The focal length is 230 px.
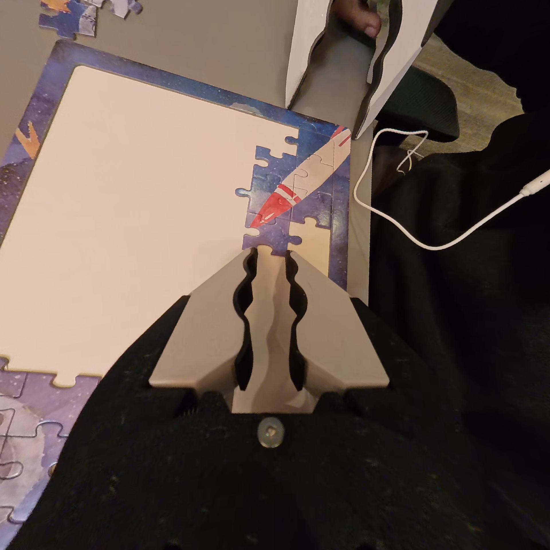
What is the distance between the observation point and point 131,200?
143mm

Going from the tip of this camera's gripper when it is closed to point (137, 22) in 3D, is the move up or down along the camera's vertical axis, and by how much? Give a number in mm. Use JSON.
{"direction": "up", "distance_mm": 173}

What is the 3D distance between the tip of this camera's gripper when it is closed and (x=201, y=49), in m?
0.17

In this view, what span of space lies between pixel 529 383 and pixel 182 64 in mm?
294

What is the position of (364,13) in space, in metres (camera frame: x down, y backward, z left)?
(-0.228, -0.201, -0.078)

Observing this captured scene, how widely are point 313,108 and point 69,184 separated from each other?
0.19 m

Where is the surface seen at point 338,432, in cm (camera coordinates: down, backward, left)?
(3.4, -5.0, -1.4)

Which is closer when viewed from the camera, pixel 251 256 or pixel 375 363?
pixel 375 363

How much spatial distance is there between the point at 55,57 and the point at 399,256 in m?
0.27

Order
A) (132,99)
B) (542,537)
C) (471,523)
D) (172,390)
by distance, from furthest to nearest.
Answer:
1. (132,99)
2. (542,537)
3. (172,390)
4. (471,523)

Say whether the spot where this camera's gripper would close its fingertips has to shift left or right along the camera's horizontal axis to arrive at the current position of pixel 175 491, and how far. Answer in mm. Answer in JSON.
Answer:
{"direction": "left", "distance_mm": 18}

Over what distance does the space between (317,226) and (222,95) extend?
12.3 centimetres

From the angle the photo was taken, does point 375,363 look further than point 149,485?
Yes

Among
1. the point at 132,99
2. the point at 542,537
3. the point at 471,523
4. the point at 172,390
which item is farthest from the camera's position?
the point at 132,99

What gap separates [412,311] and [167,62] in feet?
0.82

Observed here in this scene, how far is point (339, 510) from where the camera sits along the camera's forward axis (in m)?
0.04

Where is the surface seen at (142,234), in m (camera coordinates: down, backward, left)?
(-0.025, -0.140, 0.081)

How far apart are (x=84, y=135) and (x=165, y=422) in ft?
0.58

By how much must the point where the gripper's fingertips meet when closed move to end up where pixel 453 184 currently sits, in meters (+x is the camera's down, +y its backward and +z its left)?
(-0.057, -0.029, -0.140)

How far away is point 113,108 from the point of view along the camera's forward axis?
0.501ft

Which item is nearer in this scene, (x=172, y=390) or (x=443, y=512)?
(x=443, y=512)

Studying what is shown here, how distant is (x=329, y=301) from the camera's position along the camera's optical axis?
9.3cm

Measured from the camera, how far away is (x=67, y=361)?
11.8 cm

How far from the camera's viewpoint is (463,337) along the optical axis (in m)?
0.14

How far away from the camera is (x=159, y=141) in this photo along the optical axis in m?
0.16

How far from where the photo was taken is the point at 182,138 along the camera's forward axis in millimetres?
160

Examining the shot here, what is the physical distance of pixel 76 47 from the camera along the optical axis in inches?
6.11
